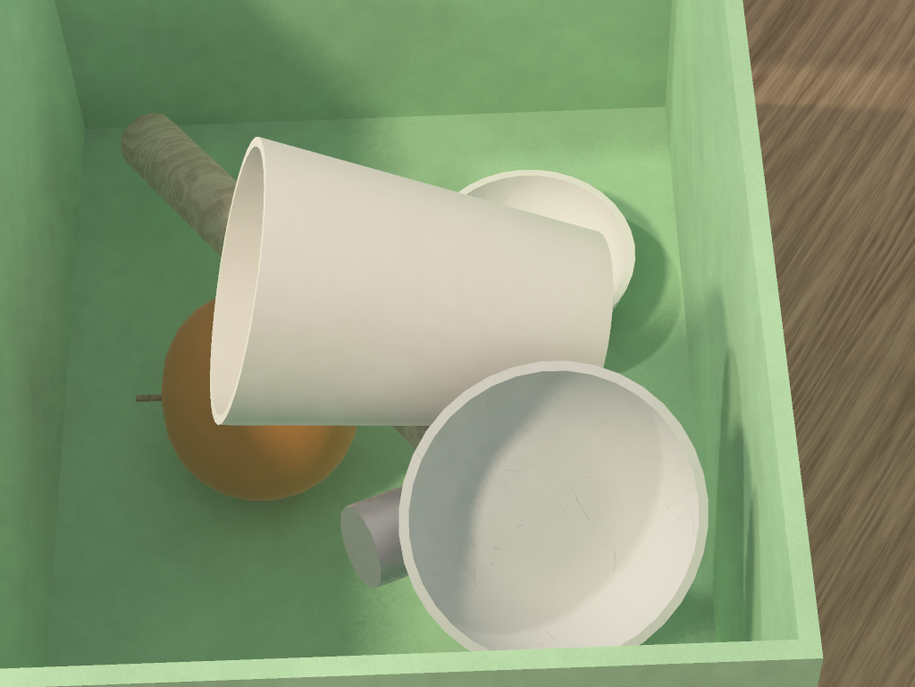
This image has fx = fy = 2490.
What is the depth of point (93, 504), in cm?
96.1
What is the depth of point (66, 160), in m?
1.01
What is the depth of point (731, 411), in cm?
83.5
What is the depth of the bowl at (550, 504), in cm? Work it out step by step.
True span ≈ 9.5 cm
Endpoints: (398, 510), (708, 499)
Apparent span = √((708 − 398)² + (510 − 499)²) = 310 px
Distance = focal length × true span ÷ apparent span = 2490 × 9.5 ÷ 310 = 76.3 cm
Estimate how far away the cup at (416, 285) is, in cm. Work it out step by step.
True span ≈ 7.5 cm
Endpoints: (398, 425), (430, 184)
Apparent span = √((430 − 398)² + (425 − 184)²) = 243 px
Distance = focal length × true span ÷ apparent span = 2490 × 7.5 ÷ 243 = 76.9 cm
